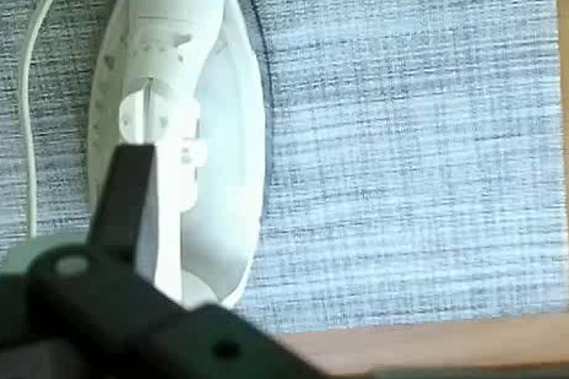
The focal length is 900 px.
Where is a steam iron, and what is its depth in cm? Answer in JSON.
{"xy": [180, 85], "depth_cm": 45.4}
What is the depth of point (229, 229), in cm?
54.5
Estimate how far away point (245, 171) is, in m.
0.540
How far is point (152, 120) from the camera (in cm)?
44.2
